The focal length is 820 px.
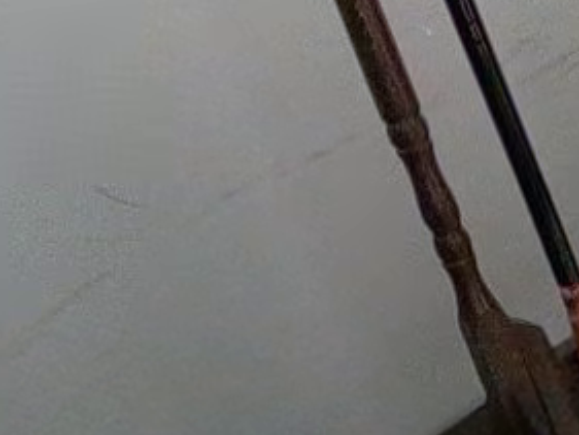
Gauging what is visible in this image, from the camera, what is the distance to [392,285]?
16.67 inches

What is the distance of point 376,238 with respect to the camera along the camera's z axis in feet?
1.370

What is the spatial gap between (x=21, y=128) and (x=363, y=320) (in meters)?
0.187

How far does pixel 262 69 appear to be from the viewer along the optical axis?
0.393 m

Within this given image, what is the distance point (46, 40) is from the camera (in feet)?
1.223

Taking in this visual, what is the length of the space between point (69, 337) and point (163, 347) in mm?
43

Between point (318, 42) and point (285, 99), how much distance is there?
0.033 metres

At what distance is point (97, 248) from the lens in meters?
0.393

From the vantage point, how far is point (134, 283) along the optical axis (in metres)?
0.399

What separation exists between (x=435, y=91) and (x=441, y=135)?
0.075ft

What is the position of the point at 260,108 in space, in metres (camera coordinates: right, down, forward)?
(-0.013, -0.053, 0.396)

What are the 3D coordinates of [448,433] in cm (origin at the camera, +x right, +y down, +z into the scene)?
(8.7, 11.7, 44.5)

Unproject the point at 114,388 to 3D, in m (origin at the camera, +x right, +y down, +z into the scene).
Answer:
(-0.080, 0.079, 0.405)

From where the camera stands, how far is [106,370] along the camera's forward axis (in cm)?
40.3

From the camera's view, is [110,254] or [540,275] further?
[540,275]

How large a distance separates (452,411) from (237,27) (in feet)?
0.756

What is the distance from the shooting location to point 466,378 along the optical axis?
43.7 centimetres

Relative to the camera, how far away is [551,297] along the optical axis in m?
0.445

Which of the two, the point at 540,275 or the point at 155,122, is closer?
the point at 155,122

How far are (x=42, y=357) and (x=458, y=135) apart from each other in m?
0.227
